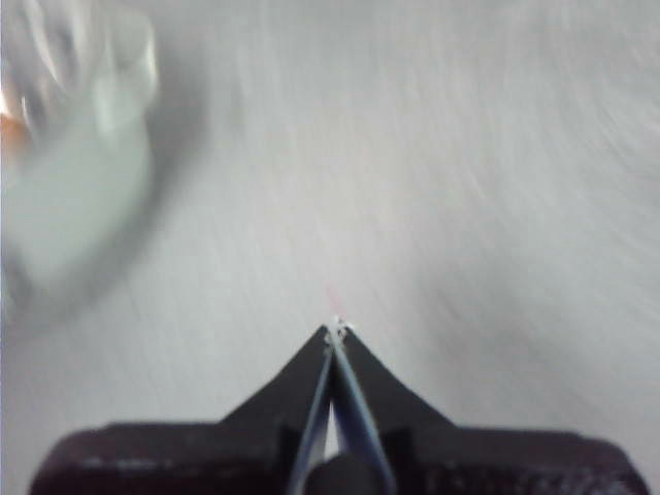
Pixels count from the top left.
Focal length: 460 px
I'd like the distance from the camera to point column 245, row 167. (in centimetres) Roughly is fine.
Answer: 44 cm
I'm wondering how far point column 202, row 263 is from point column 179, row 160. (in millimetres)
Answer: 117 mm
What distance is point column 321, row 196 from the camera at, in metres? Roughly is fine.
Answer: 0.43 m
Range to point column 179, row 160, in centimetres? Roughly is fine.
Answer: 44 cm
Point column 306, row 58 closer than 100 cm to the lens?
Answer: yes
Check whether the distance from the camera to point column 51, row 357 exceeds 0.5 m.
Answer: no
